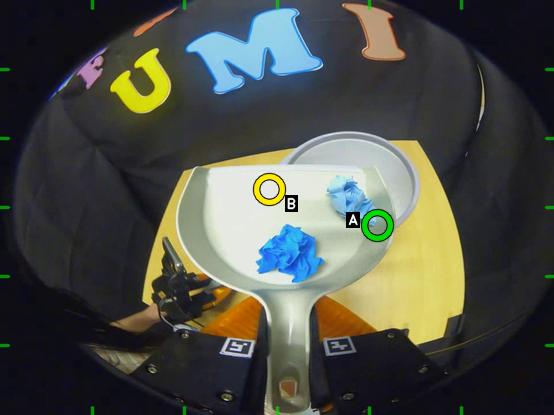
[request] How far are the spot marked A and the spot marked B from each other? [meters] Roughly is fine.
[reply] 0.11
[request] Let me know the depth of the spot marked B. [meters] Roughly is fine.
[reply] 0.19
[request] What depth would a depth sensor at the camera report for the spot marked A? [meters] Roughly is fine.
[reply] 0.16
